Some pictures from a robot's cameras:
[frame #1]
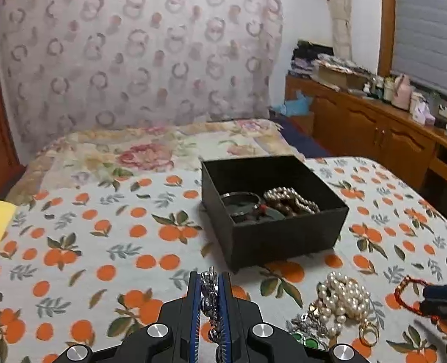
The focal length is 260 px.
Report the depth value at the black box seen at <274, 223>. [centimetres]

22.5 centimetres

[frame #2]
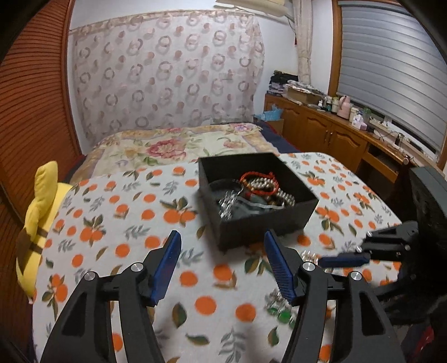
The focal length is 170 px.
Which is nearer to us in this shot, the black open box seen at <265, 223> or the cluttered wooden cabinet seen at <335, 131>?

the black open box

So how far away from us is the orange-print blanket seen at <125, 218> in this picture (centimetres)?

22.3 centimetres

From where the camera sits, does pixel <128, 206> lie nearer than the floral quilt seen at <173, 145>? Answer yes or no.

yes

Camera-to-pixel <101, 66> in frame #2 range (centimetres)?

115.0 centimetres

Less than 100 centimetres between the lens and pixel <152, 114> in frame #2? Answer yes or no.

no

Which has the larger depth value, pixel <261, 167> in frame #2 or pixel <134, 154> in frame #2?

pixel <134, 154> in frame #2

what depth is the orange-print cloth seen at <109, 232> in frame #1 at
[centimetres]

28.0 centimetres

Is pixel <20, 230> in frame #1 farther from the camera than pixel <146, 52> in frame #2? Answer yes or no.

no

